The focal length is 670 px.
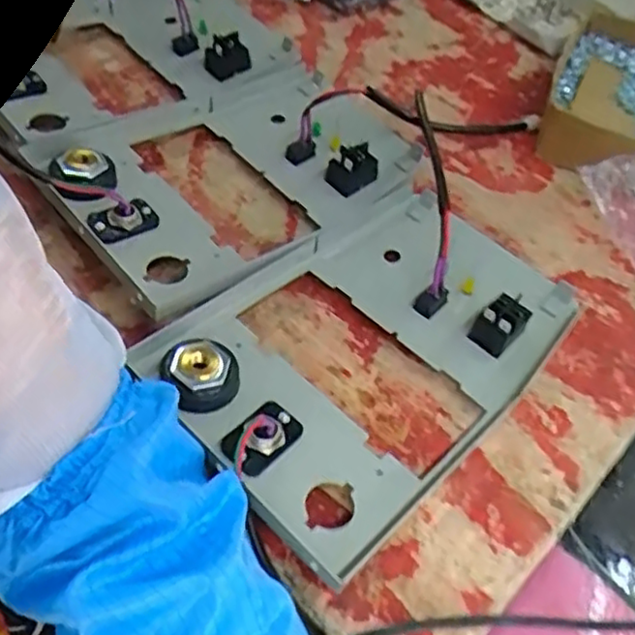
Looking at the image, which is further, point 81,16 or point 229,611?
point 81,16

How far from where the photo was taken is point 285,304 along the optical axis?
400mm

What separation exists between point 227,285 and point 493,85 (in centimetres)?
32.2

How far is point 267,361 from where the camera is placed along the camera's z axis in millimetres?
352

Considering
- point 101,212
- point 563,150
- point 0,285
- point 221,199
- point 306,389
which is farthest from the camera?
point 563,150

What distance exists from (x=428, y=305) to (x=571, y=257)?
0.126 m

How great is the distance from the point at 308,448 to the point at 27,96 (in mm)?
316

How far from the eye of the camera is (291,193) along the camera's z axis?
44.2 cm

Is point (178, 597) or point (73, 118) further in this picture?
point (73, 118)

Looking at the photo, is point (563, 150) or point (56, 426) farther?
point (563, 150)

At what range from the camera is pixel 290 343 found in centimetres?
38.4

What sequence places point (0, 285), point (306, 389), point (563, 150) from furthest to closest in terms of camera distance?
point (563, 150) → point (306, 389) → point (0, 285)

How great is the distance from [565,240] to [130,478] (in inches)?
13.38

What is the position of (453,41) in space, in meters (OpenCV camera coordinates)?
(0.119, -0.241, 0.590)

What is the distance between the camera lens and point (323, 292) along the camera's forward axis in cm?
40.4

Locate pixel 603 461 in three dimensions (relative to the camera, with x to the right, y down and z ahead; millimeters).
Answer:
(150, 75, 353)

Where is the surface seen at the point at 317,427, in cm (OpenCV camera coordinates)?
(0.0, 5.4, 33.2)

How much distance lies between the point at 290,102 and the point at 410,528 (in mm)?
322

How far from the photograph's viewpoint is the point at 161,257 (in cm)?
38.3

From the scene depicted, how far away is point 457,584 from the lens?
310 millimetres

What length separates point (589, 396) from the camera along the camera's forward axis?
381mm

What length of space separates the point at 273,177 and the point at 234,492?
0.776 ft

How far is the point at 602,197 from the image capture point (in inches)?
17.94
